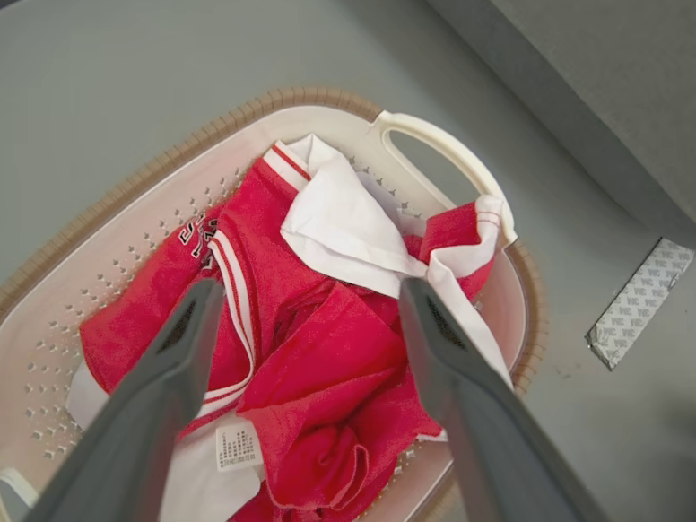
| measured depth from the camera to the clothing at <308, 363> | 0.26 m |
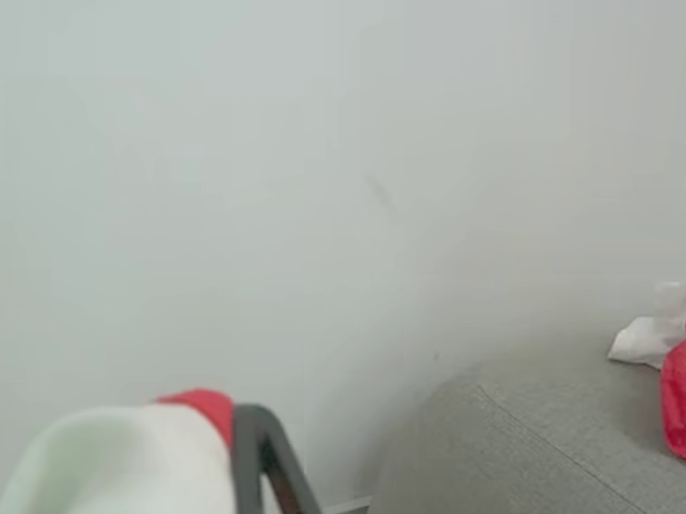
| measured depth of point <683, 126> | 0.93 m |
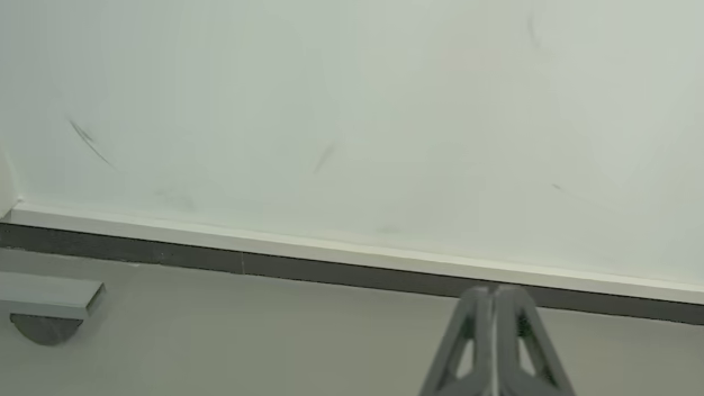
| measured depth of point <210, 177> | 0.72 m |
